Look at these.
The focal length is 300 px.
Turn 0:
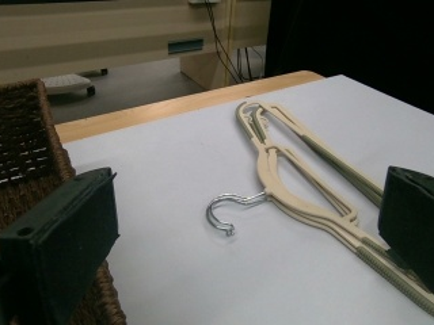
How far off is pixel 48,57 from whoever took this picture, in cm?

The estimated depth of pixel 48,57 from the camera is 126.4 cm.

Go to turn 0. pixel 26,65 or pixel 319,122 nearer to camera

Between pixel 319,122 and pixel 26,65, the nearer to the camera turns out to be pixel 319,122.

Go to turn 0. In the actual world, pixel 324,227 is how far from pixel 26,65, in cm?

distance from pixel 324,227 to pixel 26,65 is roughly 138.9 cm

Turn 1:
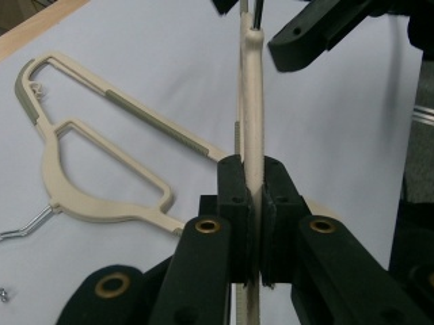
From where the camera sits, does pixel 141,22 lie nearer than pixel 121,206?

No

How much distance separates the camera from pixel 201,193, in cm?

The distance between the lens and pixel 201,193 is 25.9 cm.

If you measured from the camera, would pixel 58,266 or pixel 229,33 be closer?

In the depth comparison of pixel 58,266 and pixel 229,33, the closer one is pixel 58,266.

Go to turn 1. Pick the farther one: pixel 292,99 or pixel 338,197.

Of the two, pixel 292,99 and pixel 338,197, the farther is pixel 292,99.

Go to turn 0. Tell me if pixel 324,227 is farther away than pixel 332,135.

No

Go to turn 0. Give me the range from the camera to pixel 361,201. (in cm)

Pixel 361,201 is at a depth of 36.1 cm.

